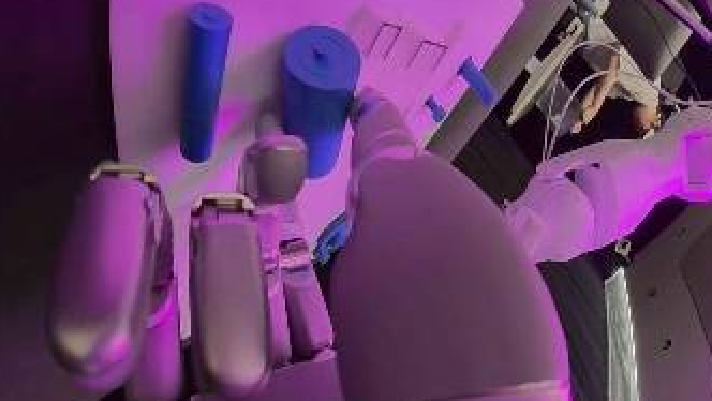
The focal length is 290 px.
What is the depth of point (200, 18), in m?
0.077
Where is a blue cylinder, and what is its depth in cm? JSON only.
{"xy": [206, 24], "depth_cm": 7.7}
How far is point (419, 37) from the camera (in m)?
0.152
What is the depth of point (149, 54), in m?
0.080
